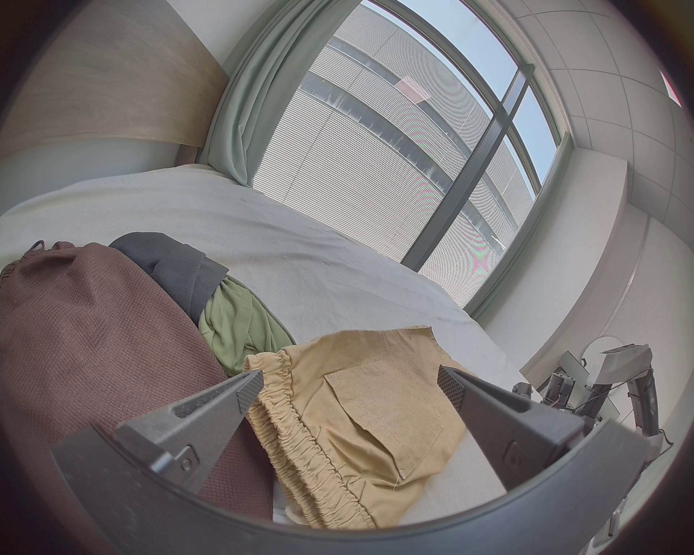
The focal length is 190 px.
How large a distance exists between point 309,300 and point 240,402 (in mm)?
272

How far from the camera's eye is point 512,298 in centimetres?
153.7

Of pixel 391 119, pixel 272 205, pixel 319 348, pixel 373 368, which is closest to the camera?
pixel 319 348

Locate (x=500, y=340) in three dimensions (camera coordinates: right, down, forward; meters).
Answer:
(1.570, 0.641, 1.520)

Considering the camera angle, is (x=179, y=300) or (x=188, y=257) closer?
(x=179, y=300)

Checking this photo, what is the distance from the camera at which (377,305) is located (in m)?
0.483

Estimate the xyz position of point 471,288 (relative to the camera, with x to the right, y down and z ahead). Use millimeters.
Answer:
(1316, 113, 1751)

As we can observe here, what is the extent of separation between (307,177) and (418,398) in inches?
44.58

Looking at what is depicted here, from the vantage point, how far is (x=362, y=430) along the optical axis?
5.36 inches

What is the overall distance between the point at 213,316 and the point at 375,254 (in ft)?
3.397

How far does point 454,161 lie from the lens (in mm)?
1189

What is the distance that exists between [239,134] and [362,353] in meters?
1.012

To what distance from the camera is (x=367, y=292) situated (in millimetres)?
516

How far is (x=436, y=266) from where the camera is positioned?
4.942ft

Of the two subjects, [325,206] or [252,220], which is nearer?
[252,220]

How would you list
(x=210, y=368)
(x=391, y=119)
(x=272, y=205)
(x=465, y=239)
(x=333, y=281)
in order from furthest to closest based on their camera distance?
(x=465, y=239) > (x=391, y=119) > (x=272, y=205) > (x=333, y=281) > (x=210, y=368)

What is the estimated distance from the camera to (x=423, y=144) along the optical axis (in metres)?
1.077

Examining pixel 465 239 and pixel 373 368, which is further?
pixel 465 239

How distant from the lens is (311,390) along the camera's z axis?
0.150 meters

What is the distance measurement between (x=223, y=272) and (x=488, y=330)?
89.23 inches

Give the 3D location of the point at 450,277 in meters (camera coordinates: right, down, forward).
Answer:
(0.968, -0.009, 1.604)

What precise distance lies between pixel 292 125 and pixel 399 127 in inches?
26.59

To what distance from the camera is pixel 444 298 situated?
1.180 m
